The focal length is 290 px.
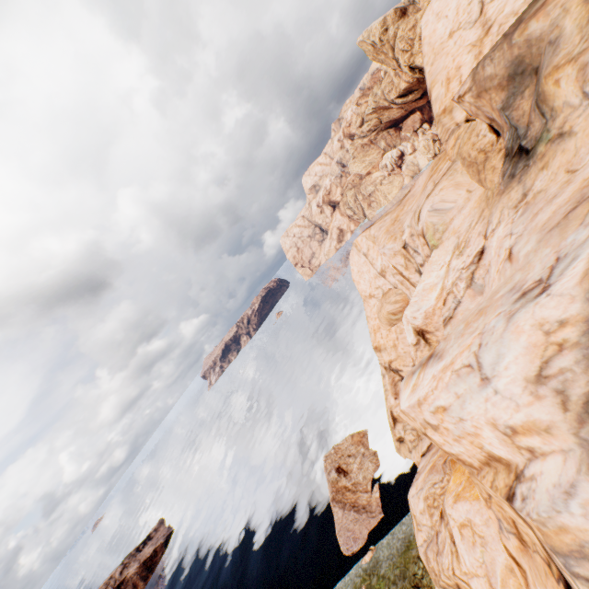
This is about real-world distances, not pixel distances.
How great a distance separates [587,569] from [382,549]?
31.4m

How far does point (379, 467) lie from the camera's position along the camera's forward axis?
117ft

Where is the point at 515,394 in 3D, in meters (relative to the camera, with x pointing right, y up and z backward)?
(4.43, -2.00, -5.90)

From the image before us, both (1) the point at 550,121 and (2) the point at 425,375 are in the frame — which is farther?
(1) the point at 550,121

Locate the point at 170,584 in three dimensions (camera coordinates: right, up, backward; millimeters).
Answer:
(-25981, -60943, -61812)

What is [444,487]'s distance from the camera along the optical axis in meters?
19.9

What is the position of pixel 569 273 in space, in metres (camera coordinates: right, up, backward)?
(5.29, 0.40, -5.68)

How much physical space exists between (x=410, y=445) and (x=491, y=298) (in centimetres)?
3023

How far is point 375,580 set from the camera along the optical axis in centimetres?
2605

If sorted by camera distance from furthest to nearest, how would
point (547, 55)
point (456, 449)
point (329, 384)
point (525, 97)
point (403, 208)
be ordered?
1. point (329, 384)
2. point (403, 208)
3. point (525, 97)
4. point (547, 55)
5. point (456, 449)

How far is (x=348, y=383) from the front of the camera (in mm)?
55125

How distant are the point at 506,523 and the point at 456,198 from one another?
1503 cm

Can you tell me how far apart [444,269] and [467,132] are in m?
8.00

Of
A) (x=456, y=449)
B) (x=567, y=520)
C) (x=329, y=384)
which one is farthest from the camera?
(x=329, y=384)

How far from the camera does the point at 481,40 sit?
18.4 metres

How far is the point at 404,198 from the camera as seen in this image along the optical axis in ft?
90.7

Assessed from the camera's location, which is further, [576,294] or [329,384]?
[329,384]

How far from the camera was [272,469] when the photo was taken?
5759 cm

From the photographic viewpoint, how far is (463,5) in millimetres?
19359

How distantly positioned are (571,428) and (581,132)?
891cm

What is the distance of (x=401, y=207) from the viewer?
25734 millimetres

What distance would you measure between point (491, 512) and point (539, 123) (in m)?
13.8

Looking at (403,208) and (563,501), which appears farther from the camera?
(403,208)
